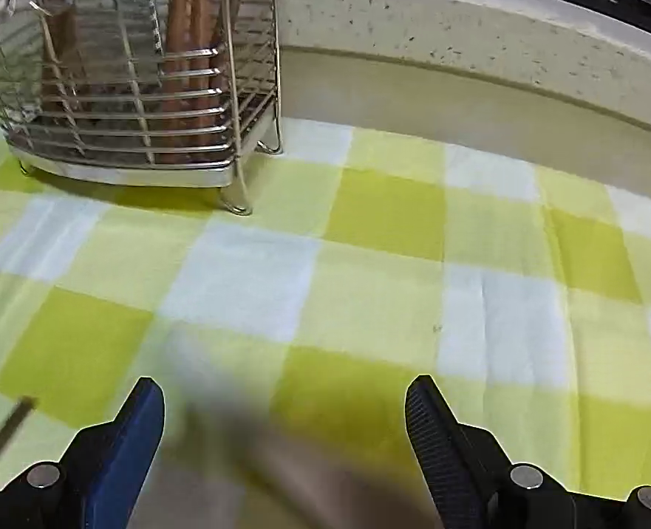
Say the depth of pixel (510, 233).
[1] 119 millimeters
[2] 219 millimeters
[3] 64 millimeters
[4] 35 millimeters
[2] 219 millimeters
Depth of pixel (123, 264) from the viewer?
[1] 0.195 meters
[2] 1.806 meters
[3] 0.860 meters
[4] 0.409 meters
[1] 0.195 meters
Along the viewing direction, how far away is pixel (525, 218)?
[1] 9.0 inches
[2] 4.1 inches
[1] 9.0 inches
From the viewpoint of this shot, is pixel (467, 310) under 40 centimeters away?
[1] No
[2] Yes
[2] Yes
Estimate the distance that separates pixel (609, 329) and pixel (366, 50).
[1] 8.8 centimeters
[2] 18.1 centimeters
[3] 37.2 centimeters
[2] 18.1 centimeters
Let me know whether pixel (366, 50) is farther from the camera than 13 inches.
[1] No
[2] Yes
[1] No
